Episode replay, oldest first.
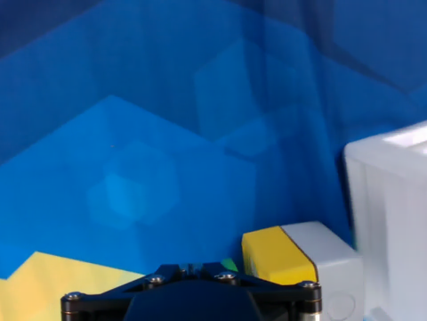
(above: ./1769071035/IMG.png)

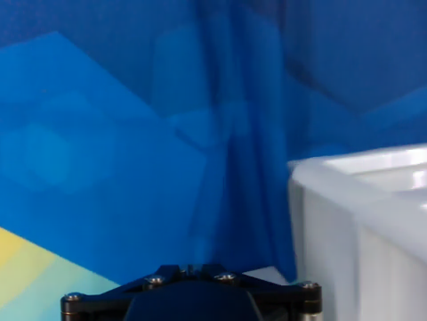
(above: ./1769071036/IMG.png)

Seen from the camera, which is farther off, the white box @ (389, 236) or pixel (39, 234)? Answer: Pixel (39, 234)
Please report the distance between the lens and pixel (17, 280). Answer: About 27.7 centimetres
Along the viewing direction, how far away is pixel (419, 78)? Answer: About 31.2 centimetres
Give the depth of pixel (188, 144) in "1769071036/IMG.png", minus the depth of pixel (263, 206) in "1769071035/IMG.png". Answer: -4.8 centimetres
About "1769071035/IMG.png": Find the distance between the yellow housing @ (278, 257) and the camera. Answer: About 28.6 centimetres
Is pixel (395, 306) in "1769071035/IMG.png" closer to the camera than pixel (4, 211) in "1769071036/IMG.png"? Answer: Nope
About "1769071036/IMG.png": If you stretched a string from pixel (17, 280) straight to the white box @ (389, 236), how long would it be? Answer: About 24.1 centimetres
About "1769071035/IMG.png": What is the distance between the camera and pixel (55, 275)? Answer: About 30.4 centimetres
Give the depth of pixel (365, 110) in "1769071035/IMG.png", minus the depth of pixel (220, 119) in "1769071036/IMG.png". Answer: 4.9 centimetres
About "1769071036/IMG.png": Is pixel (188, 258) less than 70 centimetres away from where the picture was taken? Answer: Yep
